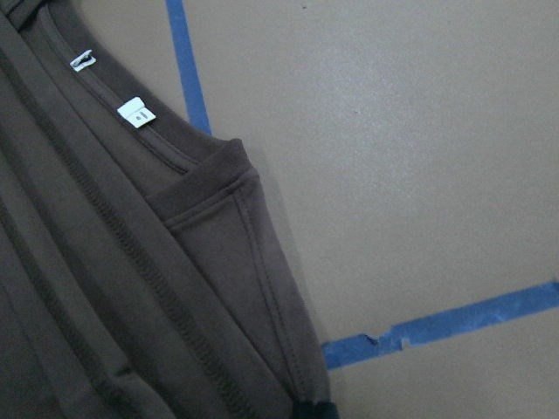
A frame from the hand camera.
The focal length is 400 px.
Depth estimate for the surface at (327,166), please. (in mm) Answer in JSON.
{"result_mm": 197}
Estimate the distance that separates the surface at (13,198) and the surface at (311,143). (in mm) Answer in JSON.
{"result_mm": 154}
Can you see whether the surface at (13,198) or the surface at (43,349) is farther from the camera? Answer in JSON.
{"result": "surface at (13,198)"}
